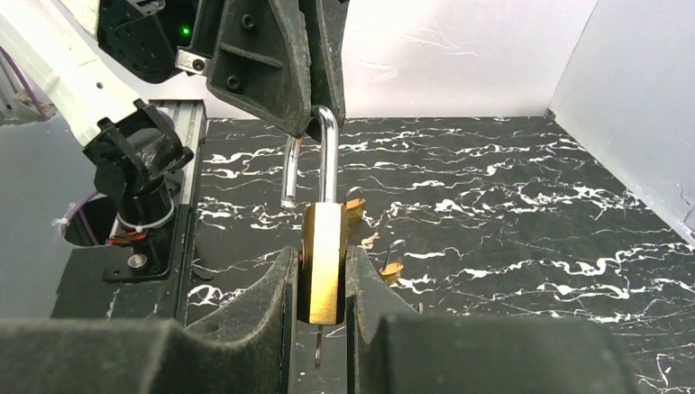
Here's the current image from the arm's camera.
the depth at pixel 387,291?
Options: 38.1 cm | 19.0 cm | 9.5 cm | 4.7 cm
9.5 cm

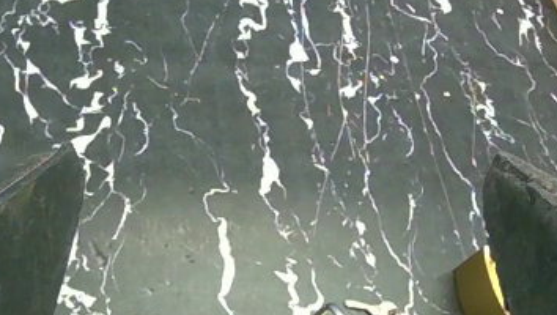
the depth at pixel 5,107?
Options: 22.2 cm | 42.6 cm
42.6 cm

